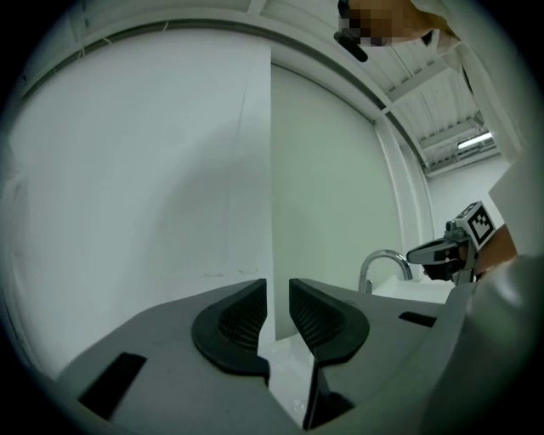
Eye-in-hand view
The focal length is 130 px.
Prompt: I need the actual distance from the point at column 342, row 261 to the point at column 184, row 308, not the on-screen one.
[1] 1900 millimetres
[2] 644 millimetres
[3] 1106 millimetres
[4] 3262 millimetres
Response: [2]

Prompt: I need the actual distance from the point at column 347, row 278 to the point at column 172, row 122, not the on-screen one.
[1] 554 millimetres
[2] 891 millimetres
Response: [2]

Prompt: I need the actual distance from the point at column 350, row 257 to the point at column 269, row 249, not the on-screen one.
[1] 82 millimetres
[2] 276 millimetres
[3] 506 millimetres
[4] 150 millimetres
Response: [3]

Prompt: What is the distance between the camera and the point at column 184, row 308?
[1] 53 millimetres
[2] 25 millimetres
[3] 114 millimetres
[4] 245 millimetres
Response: [1]

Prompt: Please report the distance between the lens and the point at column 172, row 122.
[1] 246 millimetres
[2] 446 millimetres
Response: [1]

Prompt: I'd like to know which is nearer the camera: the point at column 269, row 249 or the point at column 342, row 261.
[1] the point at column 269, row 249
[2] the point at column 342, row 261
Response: [1]

